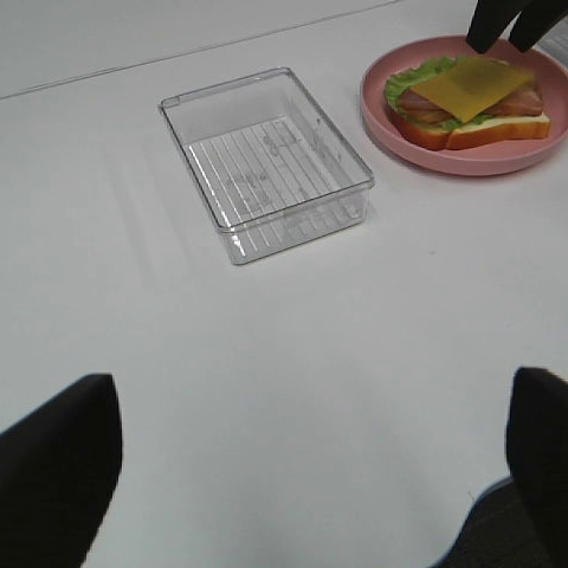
Input: Quick check: fingertips to the tray seen at [282, 182], along the approach axis, how far? Round it.
Output: It's 43 cm.
